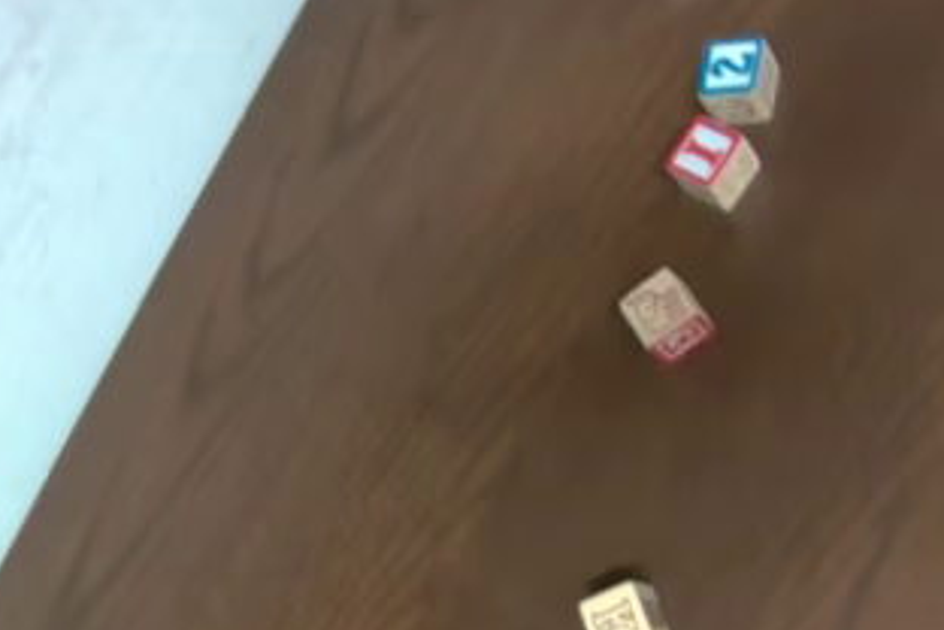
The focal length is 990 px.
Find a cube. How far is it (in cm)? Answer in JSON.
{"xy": [742, 65], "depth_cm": 47.6}
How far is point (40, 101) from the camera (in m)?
0.650
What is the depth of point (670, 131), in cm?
52.5
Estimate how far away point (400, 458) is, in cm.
58.1
